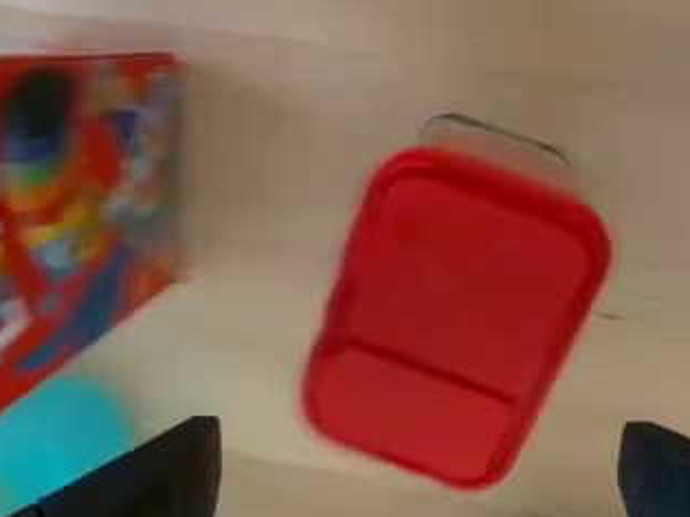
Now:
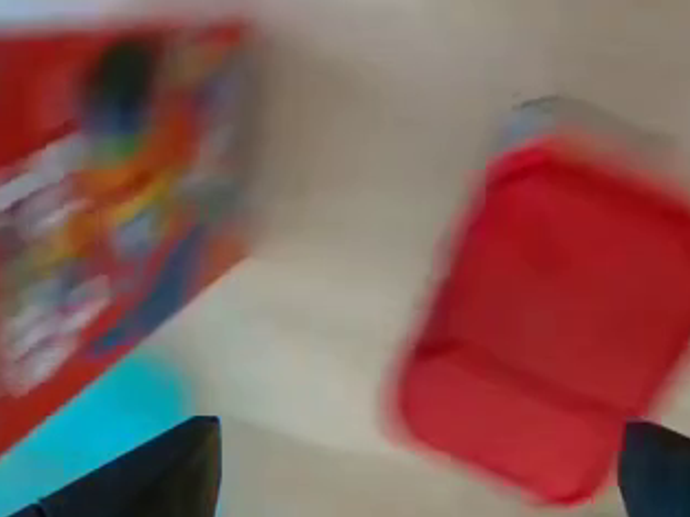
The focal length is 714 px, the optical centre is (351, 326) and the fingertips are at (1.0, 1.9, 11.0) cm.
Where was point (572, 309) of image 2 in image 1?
[459, 300]
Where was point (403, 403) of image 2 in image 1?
[310, 398]
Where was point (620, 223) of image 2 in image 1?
[496, 217]
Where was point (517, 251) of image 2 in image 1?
[402, 246]
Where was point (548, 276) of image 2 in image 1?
[432, 268]
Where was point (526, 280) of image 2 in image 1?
[414, 275]
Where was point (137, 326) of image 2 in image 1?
[66, 344]
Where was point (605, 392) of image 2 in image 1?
[497, 379]
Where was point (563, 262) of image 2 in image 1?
[446, 255]
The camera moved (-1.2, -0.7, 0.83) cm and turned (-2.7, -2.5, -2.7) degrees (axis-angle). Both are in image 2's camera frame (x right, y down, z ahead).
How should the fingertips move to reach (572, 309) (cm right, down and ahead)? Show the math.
In image 1: (459, 300)
Lens distortion: small
Without the rotation = (459, 300) rotated by (2.7, 2.5, 2.7) degrees = (493, 272)
Parallax in x = 493 − 572 = -79 px
Pixels from centre = 493 − 351 = 142 px
Depth = (focal length × move right − pixels from centre × move ahead) / parallax = (714 × (-1.2) − 142 × 0.83) / (-79) = (-856.8 − 117.86) / (-79) = -974.66 / (-79) = 12.3 cm
Right of the camera = (x − centre x) × depth / focal length = (572 − 351) × 12.3 / 714 = 3.8 cm
Down from the camera = (y − centre y) × depth / focal length = (309 − 326) × 12.3 / 714 = -0.3 cm
From the fingertips = (right, down, depth) − fingertips = (3.8, -0.3, 12.3) − (1.0, 1.9, 11.0) = (2.8, -2.2, 1.3) cm
Would closing now pinch that exact spot? no
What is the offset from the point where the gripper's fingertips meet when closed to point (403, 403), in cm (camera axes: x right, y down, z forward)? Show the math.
In image 1: (310, 398)
Lens distortion: small
Without the rotation = (310, 398) rotated by (2.7, 2.5, 2.7) degrees = (339, 363)
Parallax in x = 339 − 403 = -64 px
Pixels from centre = 339 − 351 = -12 px
Depth = (focal length × move right − pixels from centre × move ahead) / parallax = (714 × (-1.2) − (-12) × 0.83) / (-64) = (-856.8 − (-9.96)) / (-64) = -846.84 / (-64) = 13.2 cm
Right of the camera = (x − centre x) × depth / focal length = (403 − 351) × 13.2 / 714 = 1.0 cm
Down from the camera = (y − centre y) × depth / focal length = (403 − 326) × 13.2 / 714 = 1.4 cm
From the fingertips = (right, down, depth) − fingertips = (1.0, 1.4, 13.2) − (1.0, 1.9, 11.0) = (0.0, -0.5, 2.2) cm
Would closing now pinch that exact spot? no
